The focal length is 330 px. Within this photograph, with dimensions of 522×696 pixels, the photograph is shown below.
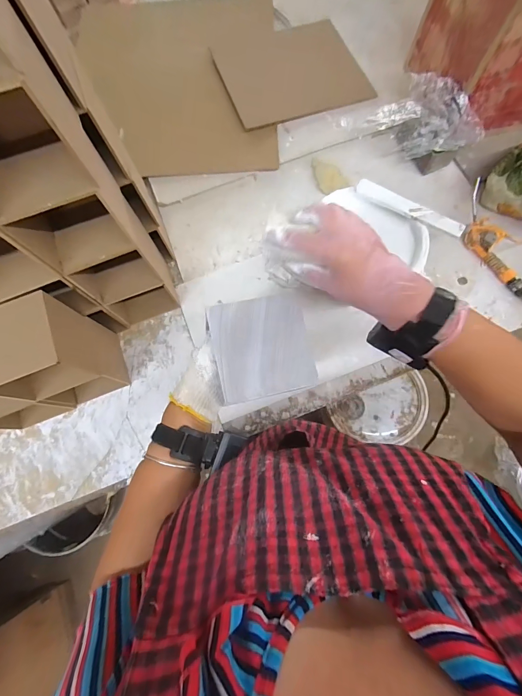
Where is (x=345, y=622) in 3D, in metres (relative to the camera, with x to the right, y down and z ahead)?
(0.050, 0.161, 0.191)

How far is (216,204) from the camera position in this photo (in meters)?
0.73

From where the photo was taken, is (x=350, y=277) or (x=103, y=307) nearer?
(x=350, y=277)

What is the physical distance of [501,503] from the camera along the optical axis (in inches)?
9.93

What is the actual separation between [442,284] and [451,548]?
57.0 centimetres

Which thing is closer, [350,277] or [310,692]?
[310,692]

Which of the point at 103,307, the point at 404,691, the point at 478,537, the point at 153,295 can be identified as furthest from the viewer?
the point at 153,295

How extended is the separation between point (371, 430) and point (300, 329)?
0.71m

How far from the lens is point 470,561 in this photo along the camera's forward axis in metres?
0.19

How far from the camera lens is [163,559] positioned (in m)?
0.24

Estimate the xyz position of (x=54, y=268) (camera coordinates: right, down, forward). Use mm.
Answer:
(-270, -105, 427)

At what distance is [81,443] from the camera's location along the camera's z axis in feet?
1.99

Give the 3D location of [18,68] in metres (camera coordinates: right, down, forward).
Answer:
(-0.175, -0.202, 0.235)

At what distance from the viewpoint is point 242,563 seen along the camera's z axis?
0.687 ft

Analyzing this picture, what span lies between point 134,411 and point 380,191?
620 mm

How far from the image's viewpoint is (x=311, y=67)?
838 millimetres

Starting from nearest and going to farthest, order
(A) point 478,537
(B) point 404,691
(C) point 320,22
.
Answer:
(B) point 404,691, (A) point 478,537, (C) point 320,22

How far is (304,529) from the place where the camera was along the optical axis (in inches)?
8.92

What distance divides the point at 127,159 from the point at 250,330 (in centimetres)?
48.2

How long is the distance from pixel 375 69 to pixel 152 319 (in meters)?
0.83

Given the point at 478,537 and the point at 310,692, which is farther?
the point at 478,537

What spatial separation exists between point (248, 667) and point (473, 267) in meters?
0.74

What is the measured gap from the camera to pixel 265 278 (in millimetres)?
663
